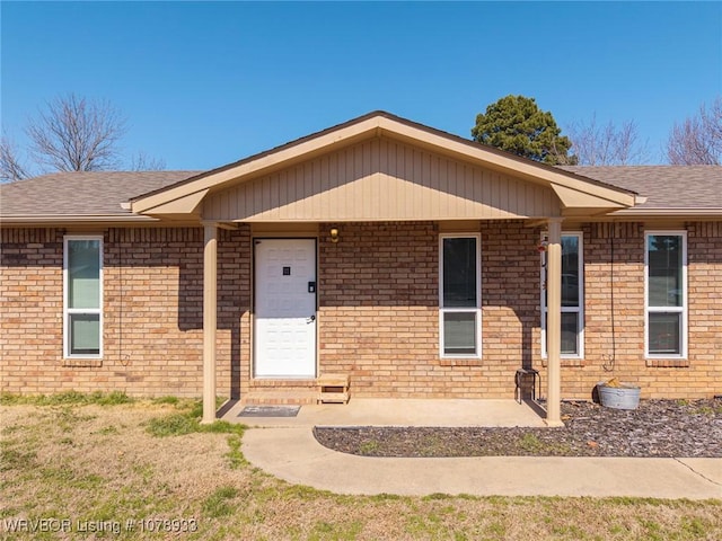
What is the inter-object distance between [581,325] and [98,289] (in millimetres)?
7725

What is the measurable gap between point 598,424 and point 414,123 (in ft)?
15.0

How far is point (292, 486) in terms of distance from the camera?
385cm

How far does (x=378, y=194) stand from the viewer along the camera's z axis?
543 centimetres

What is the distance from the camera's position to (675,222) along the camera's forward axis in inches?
257

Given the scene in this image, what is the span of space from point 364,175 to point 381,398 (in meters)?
3.47

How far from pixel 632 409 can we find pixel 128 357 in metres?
7.71

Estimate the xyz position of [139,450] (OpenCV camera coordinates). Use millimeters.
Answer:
(-2453, 1991, 4676)

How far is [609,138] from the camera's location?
22.3 m

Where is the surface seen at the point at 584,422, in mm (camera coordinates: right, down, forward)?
(2983, 2021, 5629)

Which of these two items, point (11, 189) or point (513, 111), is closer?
point (11, 189)

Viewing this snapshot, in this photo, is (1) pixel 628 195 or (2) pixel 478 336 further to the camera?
(2) pixel 478 336

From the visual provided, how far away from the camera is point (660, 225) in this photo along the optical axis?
655 cm

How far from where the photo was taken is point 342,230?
6770mm

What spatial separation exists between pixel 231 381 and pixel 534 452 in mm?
4506

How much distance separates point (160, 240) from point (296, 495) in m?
4.76

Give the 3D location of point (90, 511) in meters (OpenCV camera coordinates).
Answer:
(-2.20, 1.96, 3.44)

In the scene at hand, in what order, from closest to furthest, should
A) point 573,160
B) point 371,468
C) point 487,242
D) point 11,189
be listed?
point 371,468, point 487,242, point 11,189, point 573,160

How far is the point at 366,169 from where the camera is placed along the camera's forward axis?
215 inches

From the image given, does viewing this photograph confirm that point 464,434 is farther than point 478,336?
No

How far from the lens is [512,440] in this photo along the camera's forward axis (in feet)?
16.4

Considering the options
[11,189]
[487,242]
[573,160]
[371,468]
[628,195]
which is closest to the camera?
[371,468]

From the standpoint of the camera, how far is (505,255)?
6637 millimetres
